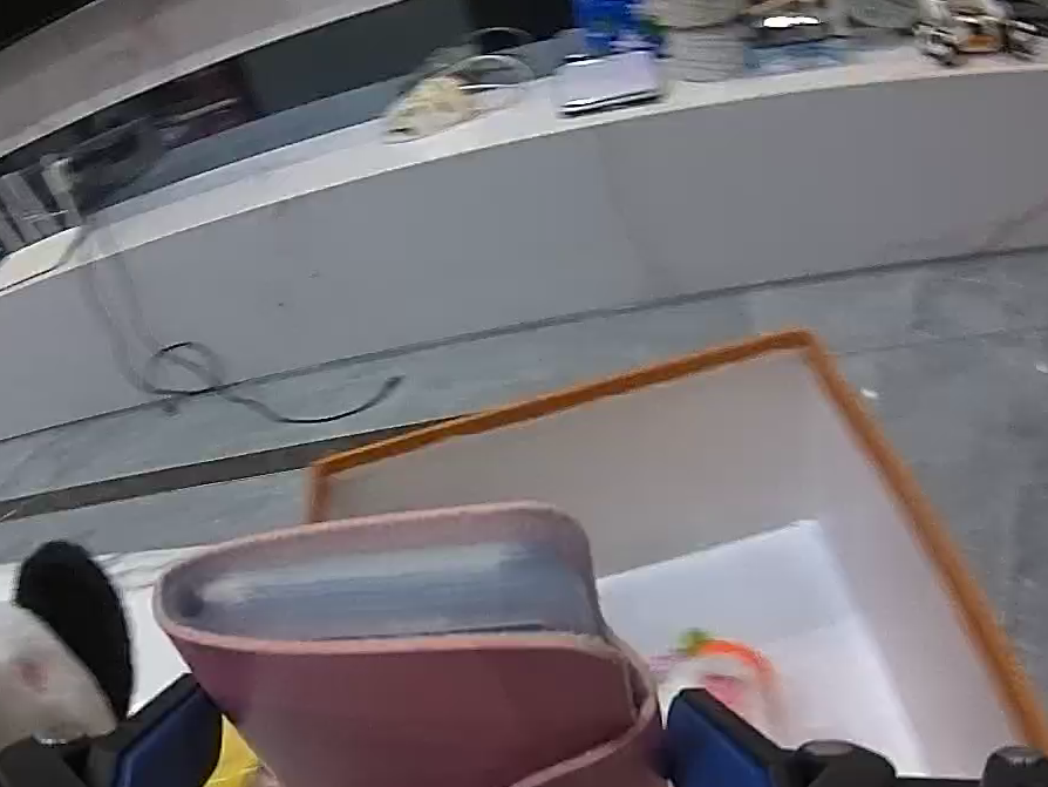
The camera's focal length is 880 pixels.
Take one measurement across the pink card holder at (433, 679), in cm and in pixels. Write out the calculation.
Actual size: about 6.0 cm
Opposite edges: (251, 745), (655, 695)
Size in the image = sqrt((655 - 251)^2 + (745 - 695)^2) = 407 px
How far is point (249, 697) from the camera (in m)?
0.12
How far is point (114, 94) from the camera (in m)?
1.40
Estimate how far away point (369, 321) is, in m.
1.39
